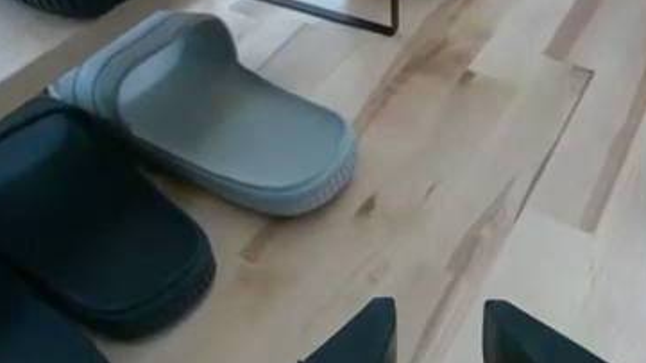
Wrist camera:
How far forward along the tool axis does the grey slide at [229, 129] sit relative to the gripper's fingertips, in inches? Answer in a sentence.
Counting only the direction the gripper points, the grey slide at [229, 129] is ahead of the jaw tips by 10.3 inches.

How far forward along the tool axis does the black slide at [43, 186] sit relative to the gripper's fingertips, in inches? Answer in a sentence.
Counting only the direction the gripper points, the black slide at [43, 186] is ahead of the jaw tips by 8.7 inches.

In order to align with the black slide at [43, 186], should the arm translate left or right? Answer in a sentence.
Relative to my fingers, the black slide at [43, 186] is on my left.

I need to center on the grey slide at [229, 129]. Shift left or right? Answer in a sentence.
To grasp the grey slide at [229, 129], the jaws have to slide left.

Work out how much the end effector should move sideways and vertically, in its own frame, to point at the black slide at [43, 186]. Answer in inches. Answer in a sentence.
It's 8.2 inches left and 1.5 inches down in the gripper's frame.

